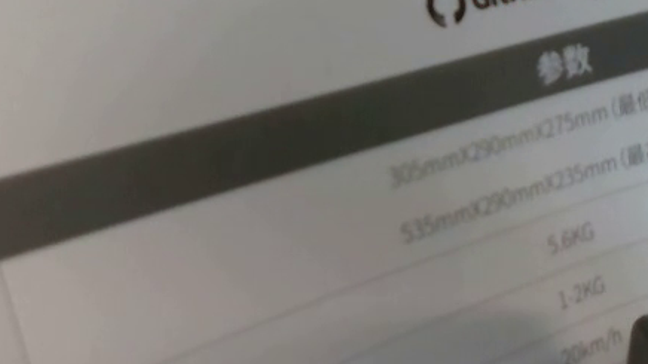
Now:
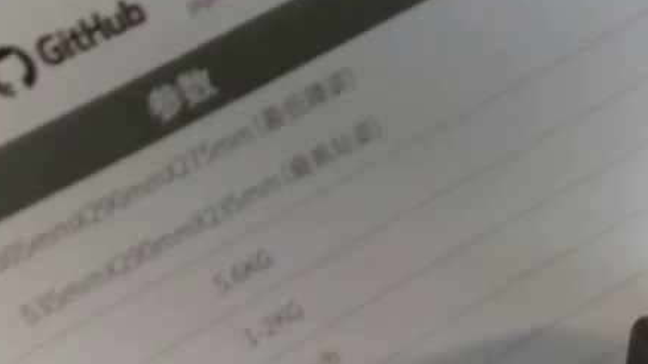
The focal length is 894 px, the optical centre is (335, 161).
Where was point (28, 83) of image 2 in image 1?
[457, 19]
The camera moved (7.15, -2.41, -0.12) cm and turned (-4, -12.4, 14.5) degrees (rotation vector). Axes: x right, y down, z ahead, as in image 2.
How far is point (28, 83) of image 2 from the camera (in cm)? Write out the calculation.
Match in image 1: (457, 19)
Lens distortion: small
With the camera's turn undone = (457, 19) rotated by (4, 12.4, -14.5) degrees = (613, -108)
Parallax in x = 613 - 28 = 585 px
Pixels from centre = 613 - 335 = 278 px
Depth = (focal length × move right - pixels from centre × move ahead) / parallax = (894 × 7.15 - 278 × (-0.12)) / 585 = (6392.1 - (-33.36)) / 585 = 6425.46 / 585 = 11.0 cm
